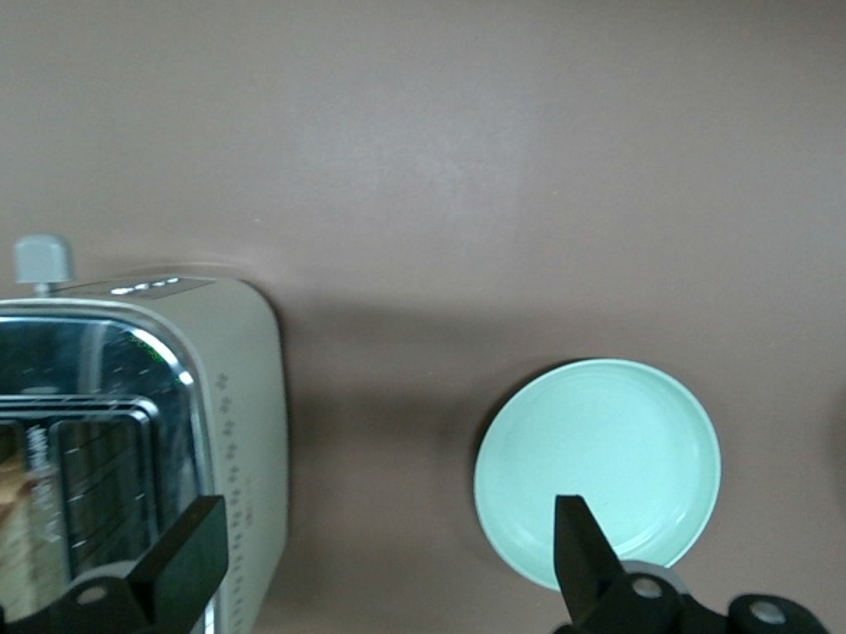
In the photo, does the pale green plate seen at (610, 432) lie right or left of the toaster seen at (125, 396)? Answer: right
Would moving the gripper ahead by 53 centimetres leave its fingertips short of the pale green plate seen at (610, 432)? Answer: no
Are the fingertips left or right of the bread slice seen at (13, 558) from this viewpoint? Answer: right
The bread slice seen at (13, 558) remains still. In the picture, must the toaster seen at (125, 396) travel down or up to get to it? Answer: down
